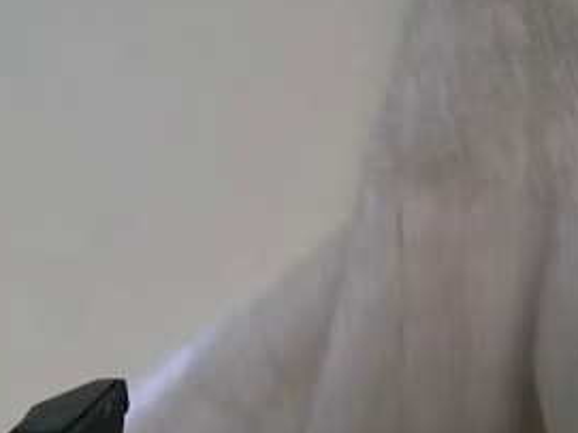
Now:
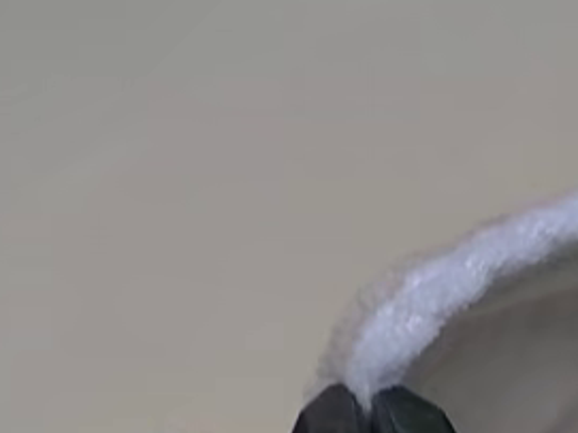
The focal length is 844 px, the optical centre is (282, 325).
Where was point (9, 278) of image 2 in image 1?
out of view
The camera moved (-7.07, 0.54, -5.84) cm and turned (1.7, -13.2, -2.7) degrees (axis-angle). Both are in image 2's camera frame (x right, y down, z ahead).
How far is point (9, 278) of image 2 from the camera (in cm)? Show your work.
Match in image 1: out of view, so can't triangulate
Depth by eye ≈ 32.5 cm
